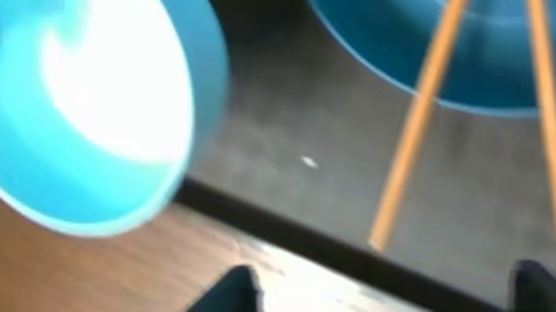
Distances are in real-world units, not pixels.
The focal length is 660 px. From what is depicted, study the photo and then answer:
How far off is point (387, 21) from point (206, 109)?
0.12 meters

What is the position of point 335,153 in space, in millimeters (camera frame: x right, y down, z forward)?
(30, -1, 337)

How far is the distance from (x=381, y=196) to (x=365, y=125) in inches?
1.43

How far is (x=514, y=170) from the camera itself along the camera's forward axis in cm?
30.7

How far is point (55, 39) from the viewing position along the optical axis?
288 mm

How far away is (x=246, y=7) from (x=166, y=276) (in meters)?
0.15

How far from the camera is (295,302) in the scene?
355mm

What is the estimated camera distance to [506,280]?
314 millimetres

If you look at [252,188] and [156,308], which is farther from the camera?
[156,308]

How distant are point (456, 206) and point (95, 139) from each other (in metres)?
0.17

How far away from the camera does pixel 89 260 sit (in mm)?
394

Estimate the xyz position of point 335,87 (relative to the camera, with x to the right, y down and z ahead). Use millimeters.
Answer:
(30, -35, 333)

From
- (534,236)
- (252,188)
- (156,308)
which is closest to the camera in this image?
(534,236)

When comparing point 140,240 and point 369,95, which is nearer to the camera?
point 369,95

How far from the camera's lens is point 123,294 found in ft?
1.28

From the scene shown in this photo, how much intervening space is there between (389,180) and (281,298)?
0.289 ft

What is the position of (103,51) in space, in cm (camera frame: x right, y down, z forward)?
(-7.2, -4.4, 28.3)

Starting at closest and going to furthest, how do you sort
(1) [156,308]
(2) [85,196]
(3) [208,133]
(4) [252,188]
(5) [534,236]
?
(3) [208,133] < (2) [85,196] < (5) [534,236] < (4) [252,188] < (1) [156,308]

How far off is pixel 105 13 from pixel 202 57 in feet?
0.21

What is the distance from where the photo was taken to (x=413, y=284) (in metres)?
0.33

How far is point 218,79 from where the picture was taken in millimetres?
243

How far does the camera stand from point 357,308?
344 millimetres

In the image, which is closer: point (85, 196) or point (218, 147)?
point (85, 196)
